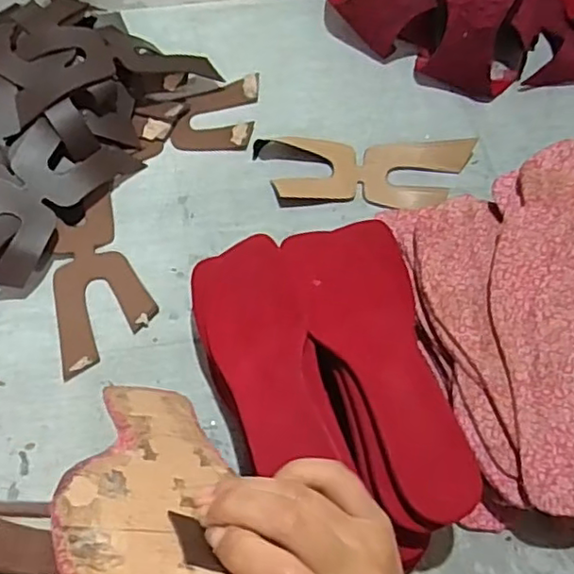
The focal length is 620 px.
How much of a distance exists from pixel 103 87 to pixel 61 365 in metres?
0.26

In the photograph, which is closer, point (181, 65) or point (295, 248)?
point (295, 248)

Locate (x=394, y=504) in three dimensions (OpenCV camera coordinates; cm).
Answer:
(7.1, 14.6, 42.1)

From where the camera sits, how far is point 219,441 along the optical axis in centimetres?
50.3

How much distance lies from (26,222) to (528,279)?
1.375 ft

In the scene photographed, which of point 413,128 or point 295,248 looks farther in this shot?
point 413,128

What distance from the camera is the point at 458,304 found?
20.22 inches

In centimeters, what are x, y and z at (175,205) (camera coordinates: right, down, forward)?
(-10.9, -7.9, 59.5)

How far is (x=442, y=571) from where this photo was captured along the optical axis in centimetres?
47.5

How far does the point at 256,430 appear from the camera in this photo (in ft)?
1.40

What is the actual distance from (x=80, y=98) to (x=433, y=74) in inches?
14.28

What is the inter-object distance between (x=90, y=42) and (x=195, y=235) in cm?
21.6

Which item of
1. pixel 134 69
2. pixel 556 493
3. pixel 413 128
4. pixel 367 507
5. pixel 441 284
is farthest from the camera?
pixel 413 128

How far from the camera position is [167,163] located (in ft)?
2.01

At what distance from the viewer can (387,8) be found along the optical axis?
654mm

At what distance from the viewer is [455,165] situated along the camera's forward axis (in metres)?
0.63

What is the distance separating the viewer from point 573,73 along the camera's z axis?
0.67 meters

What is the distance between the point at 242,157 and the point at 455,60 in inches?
9.45

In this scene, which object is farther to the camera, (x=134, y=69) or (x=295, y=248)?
(x=134, y=69)

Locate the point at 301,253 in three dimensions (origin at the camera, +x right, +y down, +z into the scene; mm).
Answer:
(11, -27, 504)

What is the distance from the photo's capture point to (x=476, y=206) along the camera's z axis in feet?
1.79

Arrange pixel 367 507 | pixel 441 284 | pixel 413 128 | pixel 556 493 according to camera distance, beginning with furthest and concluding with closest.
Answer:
pixel 413 128, pixel 441 284, pixel 556 493, pixel 367 507

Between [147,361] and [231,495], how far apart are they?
0.30m
